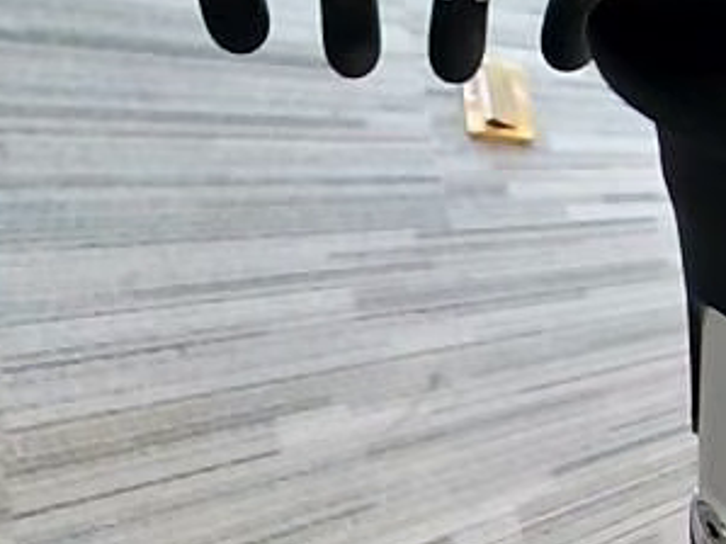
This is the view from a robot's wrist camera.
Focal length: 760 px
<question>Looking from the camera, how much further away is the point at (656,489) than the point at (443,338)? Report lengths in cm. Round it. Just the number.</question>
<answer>13</answer>
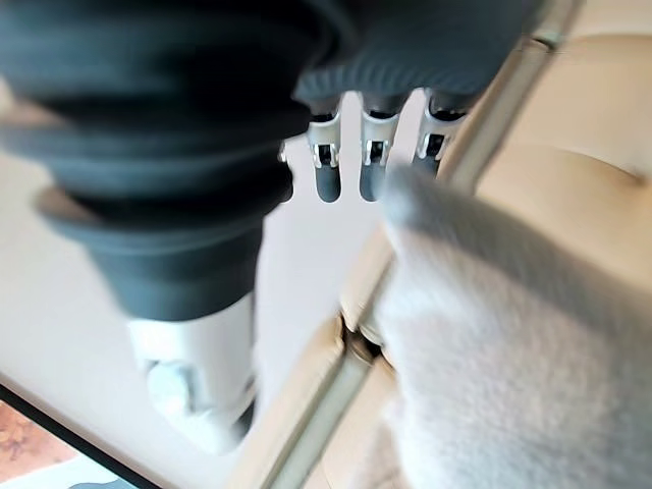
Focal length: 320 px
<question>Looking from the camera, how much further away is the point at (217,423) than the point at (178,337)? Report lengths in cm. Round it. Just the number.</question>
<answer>2</answer>
